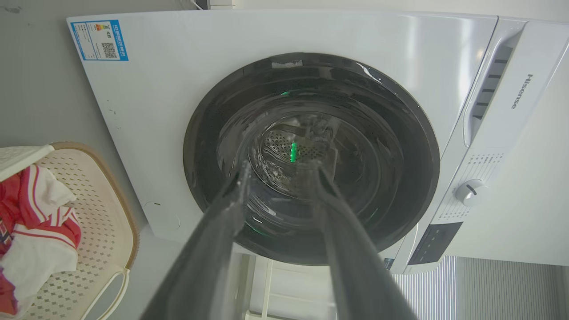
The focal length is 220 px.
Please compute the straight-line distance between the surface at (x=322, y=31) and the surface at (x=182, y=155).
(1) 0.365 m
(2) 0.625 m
(1)
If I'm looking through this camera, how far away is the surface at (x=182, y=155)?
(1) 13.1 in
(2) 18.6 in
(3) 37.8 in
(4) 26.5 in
(2)
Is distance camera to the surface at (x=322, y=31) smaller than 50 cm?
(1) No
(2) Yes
(2)
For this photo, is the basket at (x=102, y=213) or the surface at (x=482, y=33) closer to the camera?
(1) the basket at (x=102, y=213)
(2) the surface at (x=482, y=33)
(2)
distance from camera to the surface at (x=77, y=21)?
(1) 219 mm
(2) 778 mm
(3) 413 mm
(3)
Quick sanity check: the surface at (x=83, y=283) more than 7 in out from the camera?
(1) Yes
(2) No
(1)
